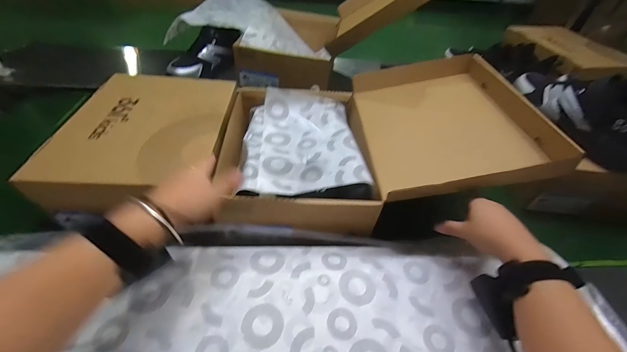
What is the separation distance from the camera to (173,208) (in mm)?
296

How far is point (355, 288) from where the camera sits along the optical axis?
0.379 m

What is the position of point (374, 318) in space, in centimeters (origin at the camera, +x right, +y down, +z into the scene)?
(7.5, 17.5, 35.3)

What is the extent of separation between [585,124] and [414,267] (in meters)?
0.397

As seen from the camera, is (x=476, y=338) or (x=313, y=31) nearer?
(x=476, y=338)

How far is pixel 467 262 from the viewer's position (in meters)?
0.415

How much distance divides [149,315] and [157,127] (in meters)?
0.295

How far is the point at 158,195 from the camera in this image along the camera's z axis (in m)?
0.295

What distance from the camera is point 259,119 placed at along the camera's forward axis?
56.0cm

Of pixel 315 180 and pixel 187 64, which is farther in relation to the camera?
pixel 187 64

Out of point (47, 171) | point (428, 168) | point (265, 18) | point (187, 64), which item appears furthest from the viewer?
point (265, 18)

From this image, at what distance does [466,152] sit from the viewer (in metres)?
0.488

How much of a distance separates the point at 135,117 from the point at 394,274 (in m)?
0.489

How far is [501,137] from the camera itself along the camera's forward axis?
1.497 ft

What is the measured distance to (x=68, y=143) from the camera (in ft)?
1.404

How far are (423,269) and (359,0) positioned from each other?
0.745m

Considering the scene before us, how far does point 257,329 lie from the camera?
1.099ft

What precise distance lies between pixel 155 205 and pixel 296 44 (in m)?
0.748

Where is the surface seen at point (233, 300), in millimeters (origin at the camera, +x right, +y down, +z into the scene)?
(-100, 154, 356)

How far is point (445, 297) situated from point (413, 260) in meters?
0.059

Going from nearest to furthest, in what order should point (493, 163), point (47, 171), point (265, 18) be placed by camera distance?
point (47, 171) → point (493, 163) → point (265, 18)

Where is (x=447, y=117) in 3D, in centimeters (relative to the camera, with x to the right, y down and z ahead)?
(24.3, -10.6, 52.3)
